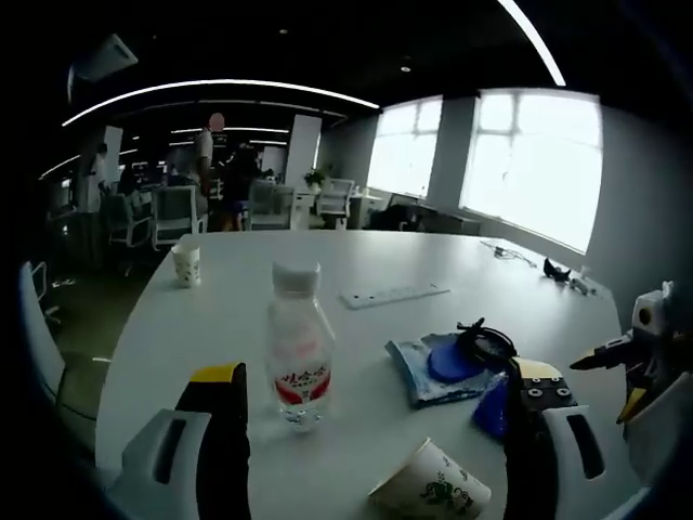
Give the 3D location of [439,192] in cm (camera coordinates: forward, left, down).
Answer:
(302.6, -98.7, -105.1)

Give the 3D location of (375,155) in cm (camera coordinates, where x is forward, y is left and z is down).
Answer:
(419.6, -11.7, -221.3)

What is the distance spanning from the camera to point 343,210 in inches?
129.85

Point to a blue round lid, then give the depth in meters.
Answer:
(453, 360), 0.307 meters

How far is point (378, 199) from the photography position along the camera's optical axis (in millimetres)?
3340

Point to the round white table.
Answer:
(433, 260)

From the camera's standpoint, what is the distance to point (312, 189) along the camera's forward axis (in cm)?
331.1

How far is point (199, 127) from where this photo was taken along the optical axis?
3230 mm

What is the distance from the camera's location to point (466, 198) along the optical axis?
2716mm

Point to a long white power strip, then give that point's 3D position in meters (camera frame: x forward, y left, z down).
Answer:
[394,296], at (0.504, -0.056, 0.065)

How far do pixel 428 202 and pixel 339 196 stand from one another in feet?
4.27

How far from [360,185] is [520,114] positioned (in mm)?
3437

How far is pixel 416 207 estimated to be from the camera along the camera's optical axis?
286.0cm

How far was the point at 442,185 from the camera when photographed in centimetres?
295.8

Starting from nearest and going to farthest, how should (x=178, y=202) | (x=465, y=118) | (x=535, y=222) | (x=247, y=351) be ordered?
(x=247, y=351)
(x=178, y=202)
(x=535, y=222)
(x=465, y=118)

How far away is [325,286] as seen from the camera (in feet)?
1.63

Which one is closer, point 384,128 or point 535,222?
point 535,222

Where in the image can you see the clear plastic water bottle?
[298,346]

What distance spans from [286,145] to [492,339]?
19.670 feet

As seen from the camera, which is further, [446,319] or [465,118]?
[465,118]

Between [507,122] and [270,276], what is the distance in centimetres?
301.5
